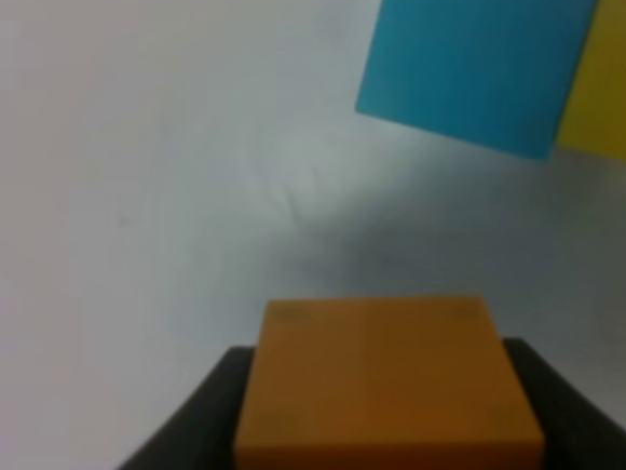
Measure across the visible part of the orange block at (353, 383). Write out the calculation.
Real span ~ 4.1 cm
Endpoints: (248, 383), (519, 383)
Apparent span = 519 - 248 = 271 px
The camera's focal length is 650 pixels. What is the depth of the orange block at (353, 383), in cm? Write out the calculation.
Depth = focal length * real span / apparent span = 650 * 4.1 / 271 = 9.8 cm
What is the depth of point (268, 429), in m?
0.091
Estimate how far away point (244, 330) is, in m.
0.187
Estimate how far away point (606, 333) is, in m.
0.171
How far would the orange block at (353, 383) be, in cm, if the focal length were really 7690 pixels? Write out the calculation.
Depth = focal length * real span / apparent span = 7690 * 4.1 / 271 = 116.3 cm
